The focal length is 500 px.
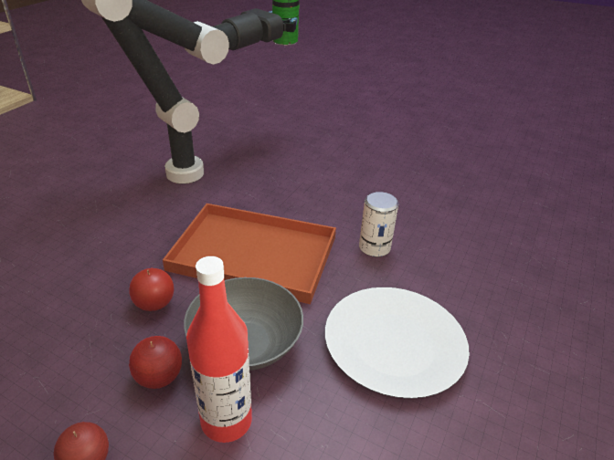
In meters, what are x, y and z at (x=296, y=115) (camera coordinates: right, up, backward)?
(-0.034, 0.364, -1.581)

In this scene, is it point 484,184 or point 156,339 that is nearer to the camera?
point 156,339

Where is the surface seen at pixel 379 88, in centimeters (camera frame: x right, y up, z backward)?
(25.6, 50.4, -178.2)

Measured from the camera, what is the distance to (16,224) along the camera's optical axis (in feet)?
3.537

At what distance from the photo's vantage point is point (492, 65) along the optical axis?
2.001 m

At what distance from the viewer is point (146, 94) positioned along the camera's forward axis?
1686mm

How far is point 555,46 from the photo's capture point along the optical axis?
2.216m

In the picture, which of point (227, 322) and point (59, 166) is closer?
point (227, 322)

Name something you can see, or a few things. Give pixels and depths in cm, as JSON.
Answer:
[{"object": "bottle", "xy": [219, 358], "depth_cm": 58.7}, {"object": "plate", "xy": [396, 342], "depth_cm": 85.4}, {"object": "can", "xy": [378, 224], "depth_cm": 98.3}, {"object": "tray", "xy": [255, 248], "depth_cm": 103.9}]

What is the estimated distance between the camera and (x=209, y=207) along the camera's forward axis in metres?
1.122

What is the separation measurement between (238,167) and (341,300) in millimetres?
559

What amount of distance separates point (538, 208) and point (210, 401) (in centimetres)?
91.5

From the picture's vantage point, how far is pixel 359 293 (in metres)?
0.921

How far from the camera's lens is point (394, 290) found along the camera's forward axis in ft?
3.055

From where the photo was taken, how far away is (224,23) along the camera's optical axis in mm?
1117

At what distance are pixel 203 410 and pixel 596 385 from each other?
610mm

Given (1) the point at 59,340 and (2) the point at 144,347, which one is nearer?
(2) the point at 144,347

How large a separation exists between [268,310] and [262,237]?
0.230 metres
